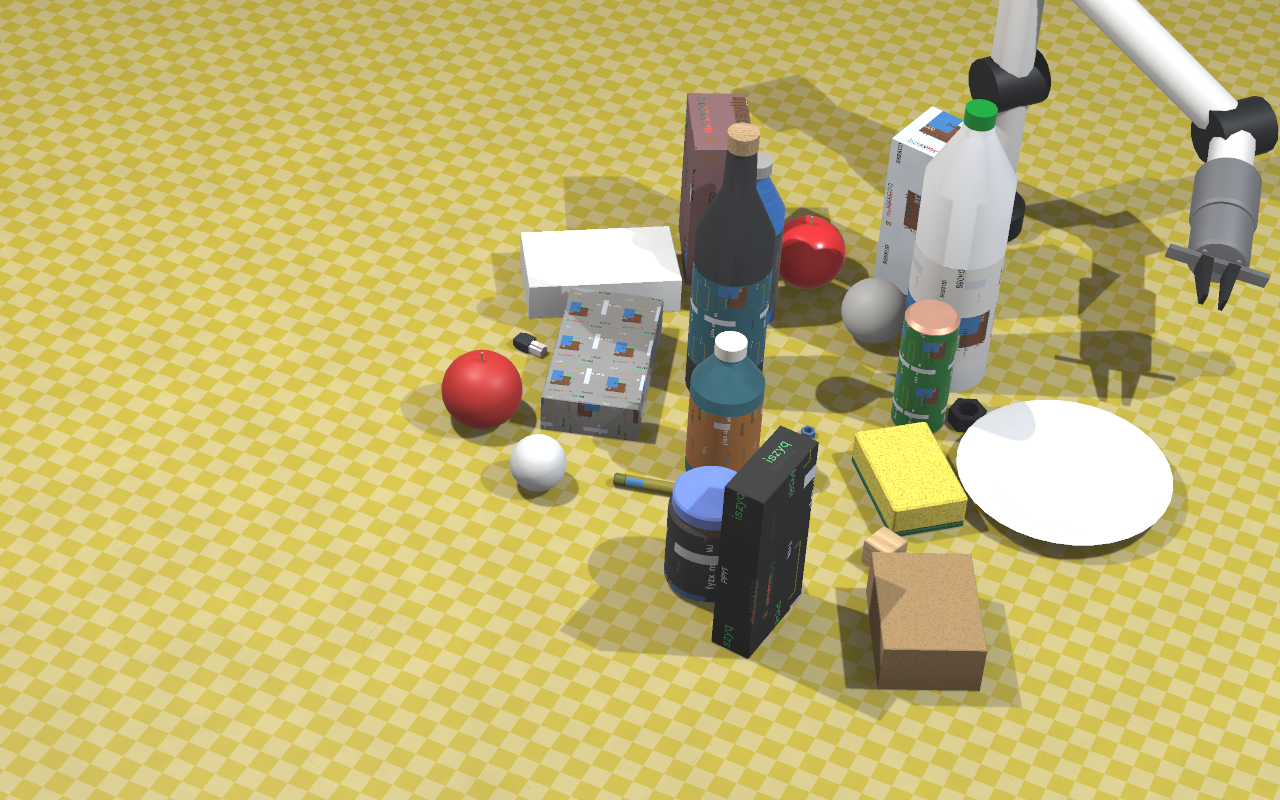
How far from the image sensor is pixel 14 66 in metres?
2.92

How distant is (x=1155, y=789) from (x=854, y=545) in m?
0.37

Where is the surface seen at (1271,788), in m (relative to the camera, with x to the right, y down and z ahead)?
(0.536, 0.330, 2.177)

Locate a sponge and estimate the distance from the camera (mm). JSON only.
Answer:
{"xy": [909, 479], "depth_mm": 2401}

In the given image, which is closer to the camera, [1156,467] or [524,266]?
[1156,467]

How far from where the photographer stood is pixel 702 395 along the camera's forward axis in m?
2.37

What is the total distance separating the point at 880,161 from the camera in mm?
2852

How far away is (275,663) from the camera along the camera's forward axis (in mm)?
2238

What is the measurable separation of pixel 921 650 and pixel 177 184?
102.7 cm

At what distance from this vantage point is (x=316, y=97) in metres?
2.90

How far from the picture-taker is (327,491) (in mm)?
2407

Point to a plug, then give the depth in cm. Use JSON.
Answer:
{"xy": [529, 344], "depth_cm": 256.8}

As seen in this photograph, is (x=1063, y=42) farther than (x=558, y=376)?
Yes

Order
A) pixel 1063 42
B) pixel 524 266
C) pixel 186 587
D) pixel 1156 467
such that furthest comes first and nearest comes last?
pixel 1063 42
pixel 524 266
pixel 1156 467
pixel 186 587

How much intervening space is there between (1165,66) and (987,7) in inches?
23.75

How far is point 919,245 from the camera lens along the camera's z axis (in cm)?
247.3

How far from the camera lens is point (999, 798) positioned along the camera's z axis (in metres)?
2.16

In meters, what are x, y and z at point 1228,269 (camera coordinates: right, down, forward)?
(0.557, -0.124, 2.426)

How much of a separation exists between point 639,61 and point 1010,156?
510mm
